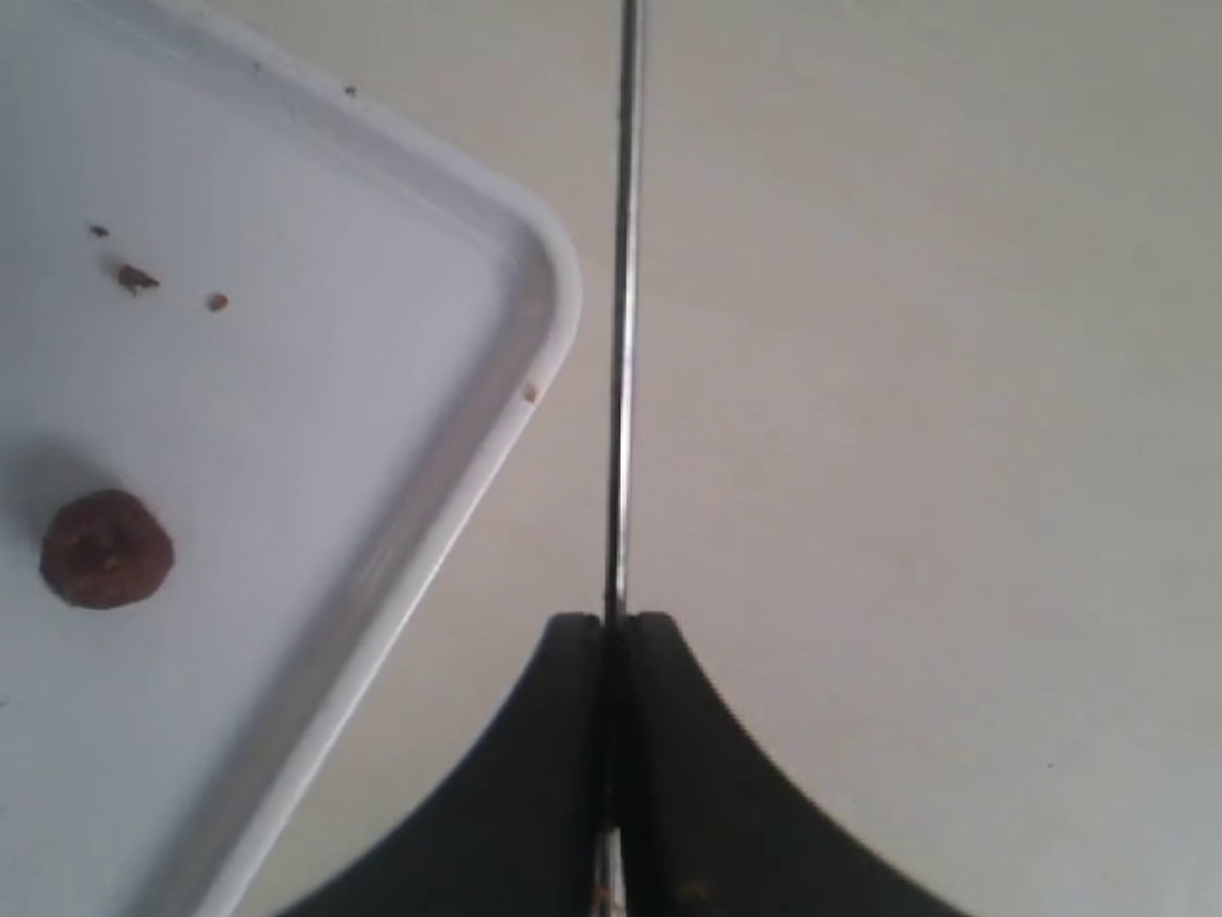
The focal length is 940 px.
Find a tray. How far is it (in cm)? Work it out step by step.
Position in the image: (316, 430)
Endpoints: (289, 58), (289, 812)
Size in pixels = 812 - 58 = 754 px
Physical size ~ 16.8 cm
Distance from the camera = focal length * physical size / size in pixels = 940 * 16.8 / 754 = 20.9 cm
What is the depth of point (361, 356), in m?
0.218
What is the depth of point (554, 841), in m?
0.069
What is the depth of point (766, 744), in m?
0.212
